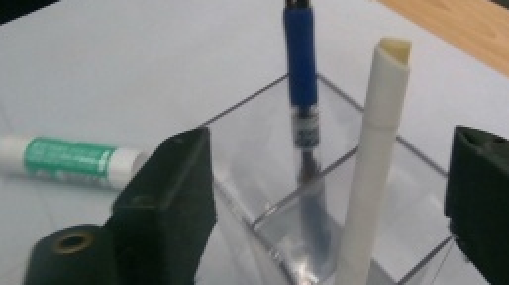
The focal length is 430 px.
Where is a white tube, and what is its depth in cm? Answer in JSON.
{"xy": [391, 70], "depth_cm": 13.5}
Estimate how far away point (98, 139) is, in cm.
29.4
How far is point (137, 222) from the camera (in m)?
0.068
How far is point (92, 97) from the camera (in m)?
0.320
